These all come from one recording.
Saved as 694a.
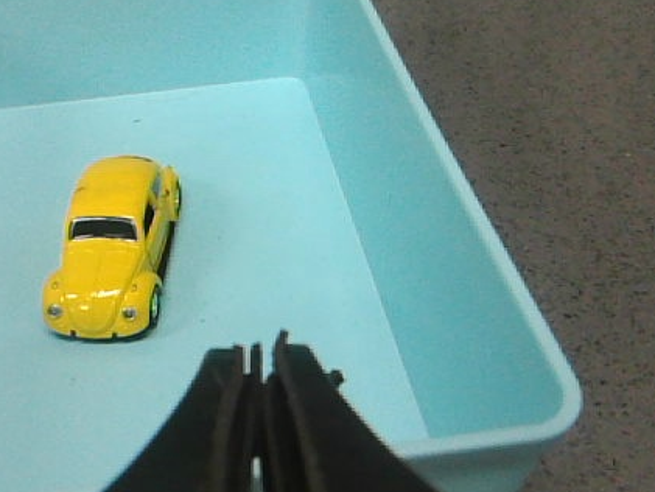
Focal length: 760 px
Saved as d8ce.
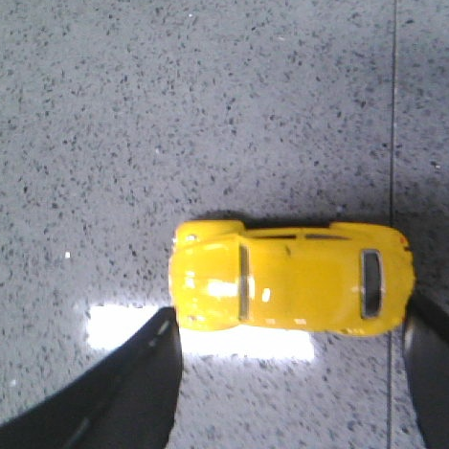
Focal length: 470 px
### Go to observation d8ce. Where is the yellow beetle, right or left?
Right.

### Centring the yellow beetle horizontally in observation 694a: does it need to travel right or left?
Right.

